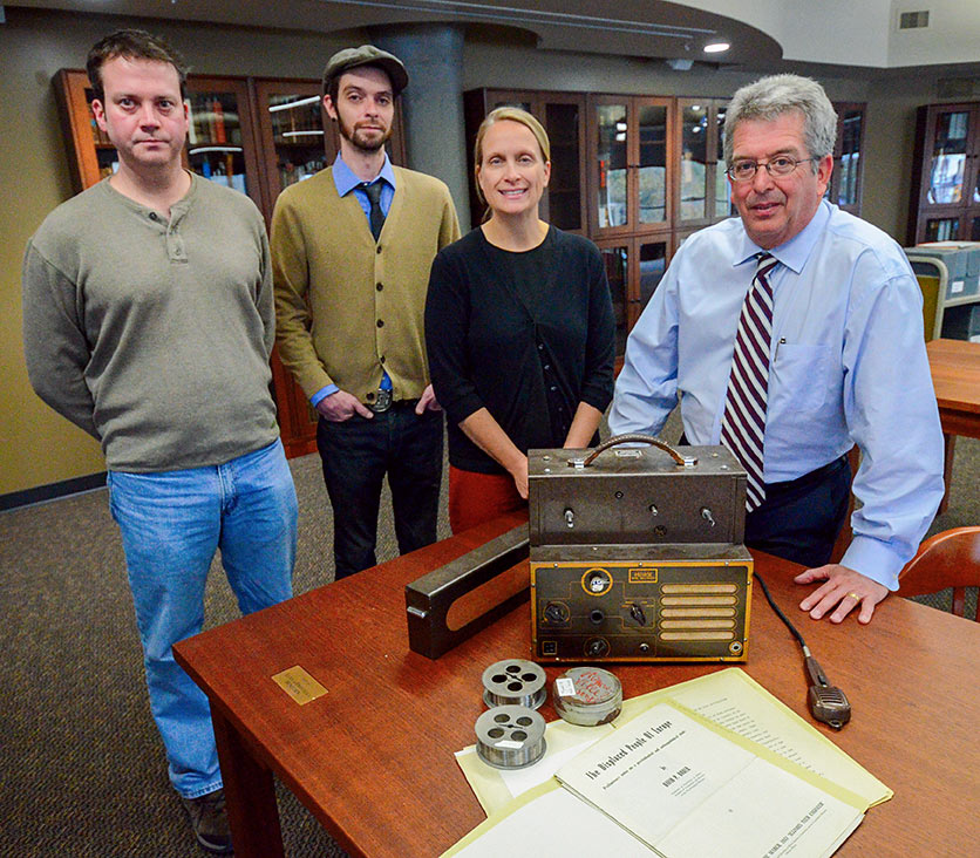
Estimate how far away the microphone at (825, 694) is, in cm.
93.1
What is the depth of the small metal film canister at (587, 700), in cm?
94.9
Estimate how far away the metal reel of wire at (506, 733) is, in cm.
89.2
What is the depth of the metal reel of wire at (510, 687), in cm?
99.1
